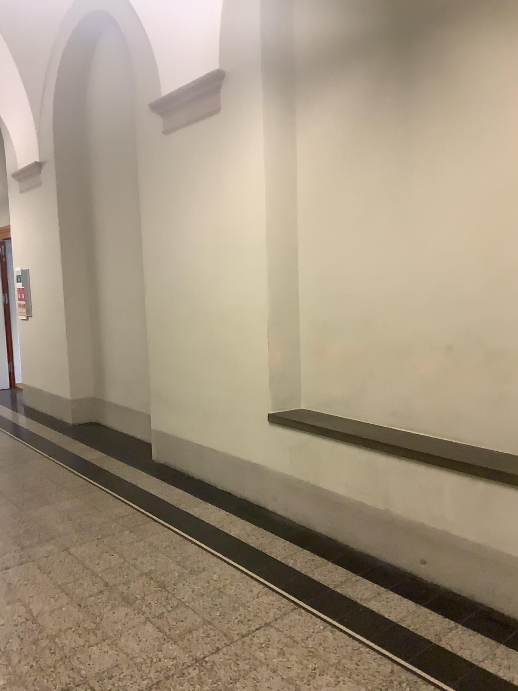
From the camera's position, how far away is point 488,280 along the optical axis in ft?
9.54

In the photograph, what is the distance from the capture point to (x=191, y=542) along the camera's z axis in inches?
138

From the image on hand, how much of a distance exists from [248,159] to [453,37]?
4.83ft

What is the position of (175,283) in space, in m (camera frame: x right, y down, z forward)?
(-0.68, -0.45, 4.69)

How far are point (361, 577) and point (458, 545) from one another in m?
0.54

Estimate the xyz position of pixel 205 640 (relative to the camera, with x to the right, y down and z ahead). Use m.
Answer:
(-0.23, 1.34, 2.53)

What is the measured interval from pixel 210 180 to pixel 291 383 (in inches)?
62.8

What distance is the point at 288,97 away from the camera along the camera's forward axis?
3.76 m

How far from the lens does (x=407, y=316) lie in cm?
330

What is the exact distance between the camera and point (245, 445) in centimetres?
417

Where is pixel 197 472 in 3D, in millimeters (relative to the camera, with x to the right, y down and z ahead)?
(-498, 1099, 4672)

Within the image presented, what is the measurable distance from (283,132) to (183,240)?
1233 mm

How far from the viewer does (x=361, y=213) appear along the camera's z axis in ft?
11.4

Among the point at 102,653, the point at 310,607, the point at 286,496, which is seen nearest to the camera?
the point at 102,653

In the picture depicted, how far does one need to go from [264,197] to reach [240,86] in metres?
0.82

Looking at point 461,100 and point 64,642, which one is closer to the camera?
point 64,642

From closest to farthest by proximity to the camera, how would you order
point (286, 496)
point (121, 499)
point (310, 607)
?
point (310, 607) < point (286, 496) < point (121, 499)

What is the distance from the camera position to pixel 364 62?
3.36 meters

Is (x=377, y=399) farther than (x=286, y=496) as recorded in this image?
No

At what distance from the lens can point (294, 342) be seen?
4020mm

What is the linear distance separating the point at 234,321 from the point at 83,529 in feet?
5.64

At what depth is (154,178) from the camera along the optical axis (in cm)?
483

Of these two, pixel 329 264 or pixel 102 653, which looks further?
pixel 329 264
